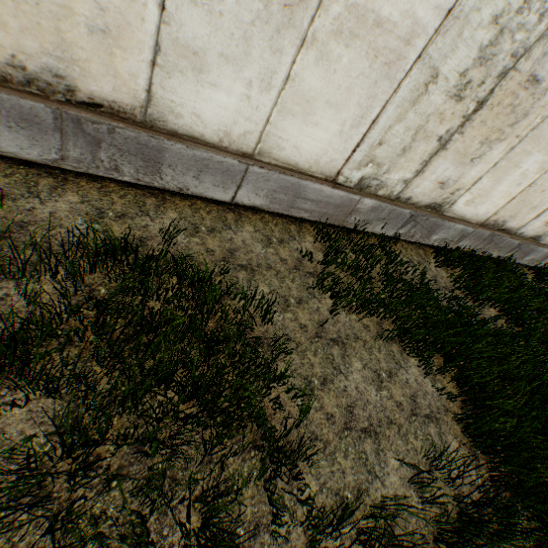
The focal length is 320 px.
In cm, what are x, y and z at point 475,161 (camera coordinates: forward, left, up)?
(461, -304, 170)

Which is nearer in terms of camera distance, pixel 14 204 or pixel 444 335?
pixel 14 204

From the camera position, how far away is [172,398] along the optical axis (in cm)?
239

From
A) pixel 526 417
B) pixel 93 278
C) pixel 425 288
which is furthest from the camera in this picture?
pixel 425 288

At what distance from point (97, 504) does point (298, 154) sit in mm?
3721

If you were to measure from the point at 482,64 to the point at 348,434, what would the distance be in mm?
4245

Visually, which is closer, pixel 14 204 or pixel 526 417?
pixel 14 204

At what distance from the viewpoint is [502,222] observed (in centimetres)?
615

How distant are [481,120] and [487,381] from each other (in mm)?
3538

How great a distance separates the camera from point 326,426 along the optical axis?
10.0 feet

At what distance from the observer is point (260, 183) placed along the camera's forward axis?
406 cm

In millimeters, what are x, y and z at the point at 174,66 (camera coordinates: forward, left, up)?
(2859, 885, 1862)

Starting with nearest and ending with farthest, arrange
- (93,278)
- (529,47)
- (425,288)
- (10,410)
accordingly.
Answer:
(10,410), (93,278), (529,47), (425,288)

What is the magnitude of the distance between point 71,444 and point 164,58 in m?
3.05

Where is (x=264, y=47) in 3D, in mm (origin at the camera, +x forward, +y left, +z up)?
(2872, 80, 2069)

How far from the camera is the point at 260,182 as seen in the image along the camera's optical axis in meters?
4.05

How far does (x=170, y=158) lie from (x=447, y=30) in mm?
3133

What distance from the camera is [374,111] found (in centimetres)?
360

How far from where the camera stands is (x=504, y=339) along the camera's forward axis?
5325mm

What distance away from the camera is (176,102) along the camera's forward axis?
311 centimetres

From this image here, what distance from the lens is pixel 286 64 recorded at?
9.91 ft

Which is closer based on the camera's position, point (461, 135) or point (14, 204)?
point (14, 204)

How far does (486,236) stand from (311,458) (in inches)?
237
